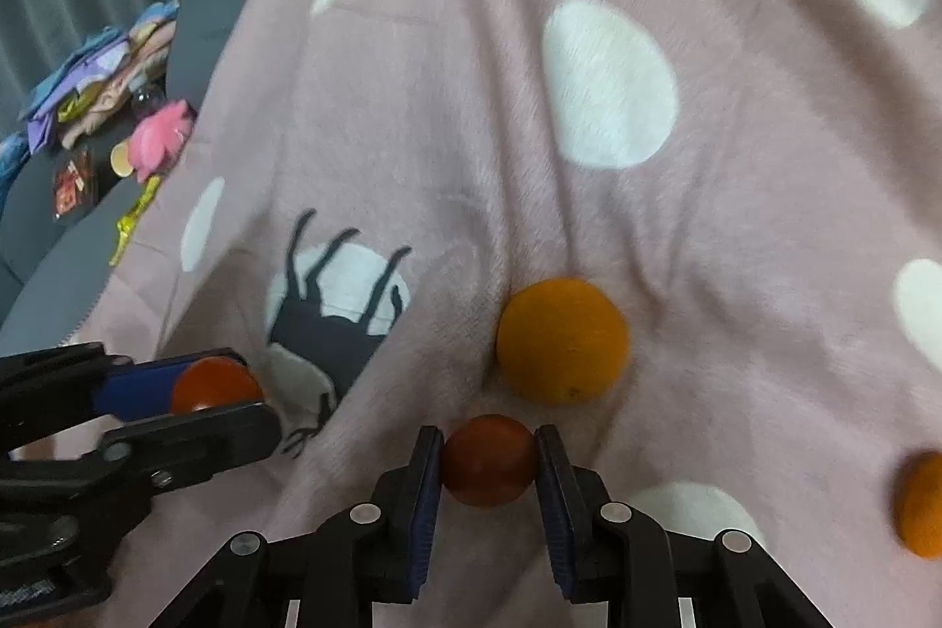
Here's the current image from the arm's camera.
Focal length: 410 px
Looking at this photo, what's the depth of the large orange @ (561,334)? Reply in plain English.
That's 124 mm.
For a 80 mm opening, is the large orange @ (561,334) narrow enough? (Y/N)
Y
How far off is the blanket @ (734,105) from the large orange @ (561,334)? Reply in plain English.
My estimate is 119 mm.
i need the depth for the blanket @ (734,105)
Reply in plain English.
The camera is 122 mm from the blanket @ (734,105).
